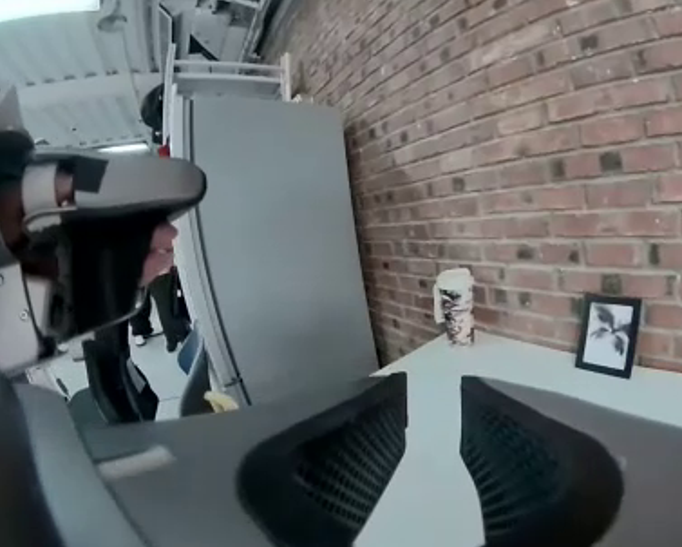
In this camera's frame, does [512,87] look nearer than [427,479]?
No

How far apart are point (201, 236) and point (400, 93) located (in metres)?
0.671

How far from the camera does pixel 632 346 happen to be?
0.289 meters

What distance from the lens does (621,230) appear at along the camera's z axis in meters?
0.296

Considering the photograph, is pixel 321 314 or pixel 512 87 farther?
pixel 321 314

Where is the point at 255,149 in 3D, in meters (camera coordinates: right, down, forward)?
(-0.256, -0.341, 0.760)

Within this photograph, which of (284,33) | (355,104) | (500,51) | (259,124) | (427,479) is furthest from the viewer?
(284,33)

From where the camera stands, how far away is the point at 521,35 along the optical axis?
341 mm

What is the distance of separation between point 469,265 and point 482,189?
0.641ft

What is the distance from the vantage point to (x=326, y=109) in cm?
83.8

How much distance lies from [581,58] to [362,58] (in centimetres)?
73.6

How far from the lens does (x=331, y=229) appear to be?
2.965 ft

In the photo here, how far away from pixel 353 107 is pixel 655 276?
40.03 inches

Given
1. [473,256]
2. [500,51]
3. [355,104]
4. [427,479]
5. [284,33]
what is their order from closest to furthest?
[427,479]
[500,51]
[473,256]
[355,104]
[284,33]

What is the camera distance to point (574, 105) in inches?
12.08

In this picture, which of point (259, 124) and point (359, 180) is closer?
point (259, 124)

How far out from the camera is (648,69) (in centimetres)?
17.3

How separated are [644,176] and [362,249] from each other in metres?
0.913

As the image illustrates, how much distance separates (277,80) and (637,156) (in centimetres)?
151.0

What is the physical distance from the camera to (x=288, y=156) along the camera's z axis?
0.806 m

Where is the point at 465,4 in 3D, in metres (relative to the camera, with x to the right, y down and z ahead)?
(0.241, -0.635, 0.420)

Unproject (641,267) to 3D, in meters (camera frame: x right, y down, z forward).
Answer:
(0.488, 0.004, 0.277)

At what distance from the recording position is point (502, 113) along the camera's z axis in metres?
0.441
